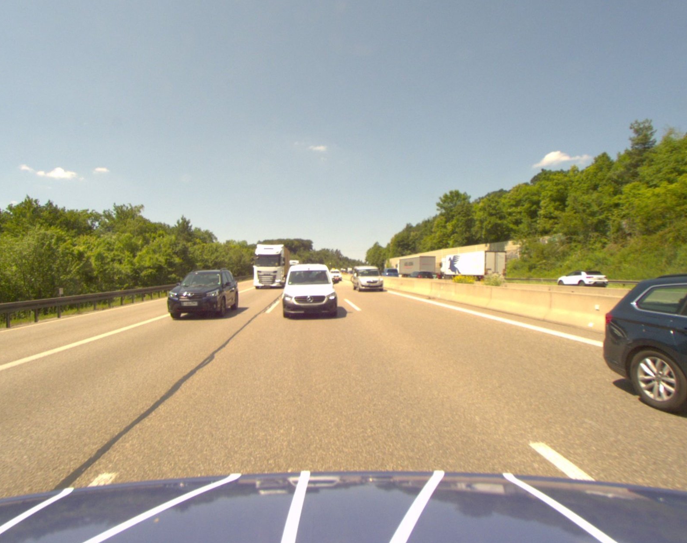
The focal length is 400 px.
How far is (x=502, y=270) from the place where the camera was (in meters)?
48.2

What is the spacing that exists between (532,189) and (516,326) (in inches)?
2768

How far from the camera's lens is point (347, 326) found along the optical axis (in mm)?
11544

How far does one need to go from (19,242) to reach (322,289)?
24604 mm

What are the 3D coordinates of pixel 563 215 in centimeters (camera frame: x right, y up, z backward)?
(2979, 773, -5785)

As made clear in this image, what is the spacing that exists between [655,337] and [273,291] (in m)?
28.0

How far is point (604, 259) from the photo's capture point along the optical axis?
47895 mm

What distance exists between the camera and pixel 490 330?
10.7m

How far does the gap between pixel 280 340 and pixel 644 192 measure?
51800 millimetres

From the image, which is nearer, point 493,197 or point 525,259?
point 525,259

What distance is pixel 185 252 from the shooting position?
50.7 m

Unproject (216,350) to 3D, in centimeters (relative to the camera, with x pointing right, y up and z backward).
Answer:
(-277, -170, -825)

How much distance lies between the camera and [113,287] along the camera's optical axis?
33200 mm

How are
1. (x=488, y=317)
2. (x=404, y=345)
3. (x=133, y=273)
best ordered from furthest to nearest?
(x=133, y=273)
(x=488, y=317)
(x=404, y=345)

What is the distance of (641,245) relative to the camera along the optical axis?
43399mm

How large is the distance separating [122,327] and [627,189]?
55.9 metres

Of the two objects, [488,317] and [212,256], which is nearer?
[488,317]

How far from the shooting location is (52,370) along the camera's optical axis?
666cm

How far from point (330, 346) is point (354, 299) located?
1282 cm

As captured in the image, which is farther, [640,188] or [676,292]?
[640,188]

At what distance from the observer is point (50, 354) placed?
26.0 feet

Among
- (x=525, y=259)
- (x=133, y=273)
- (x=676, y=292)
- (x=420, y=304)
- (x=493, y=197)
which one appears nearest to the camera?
(x=676, y=292)

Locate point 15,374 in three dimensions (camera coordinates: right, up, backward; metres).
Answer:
(-5.74, -1.80, -6.33)
